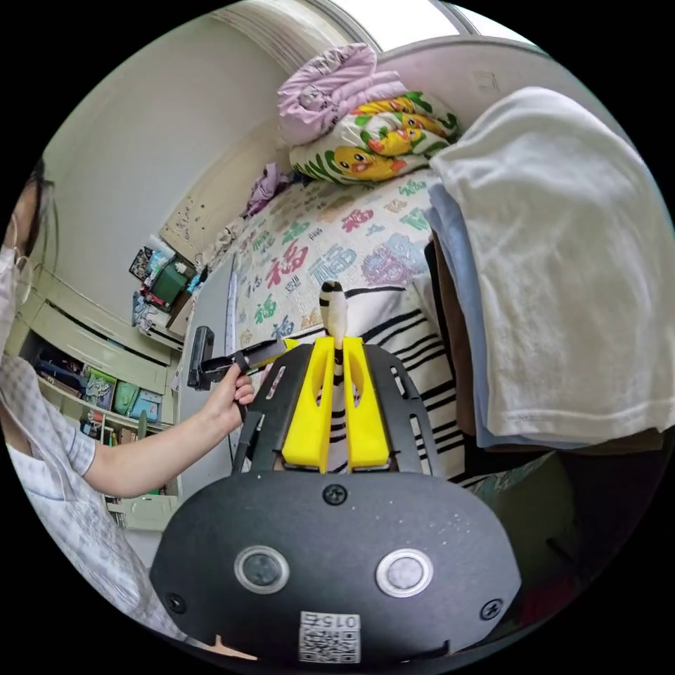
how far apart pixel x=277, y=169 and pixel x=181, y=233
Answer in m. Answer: 1.22 m
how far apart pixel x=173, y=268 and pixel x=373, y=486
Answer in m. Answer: 2.52 m
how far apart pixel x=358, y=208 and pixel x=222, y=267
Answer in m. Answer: 1.17 m
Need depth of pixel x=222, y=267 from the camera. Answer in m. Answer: 1.31 m
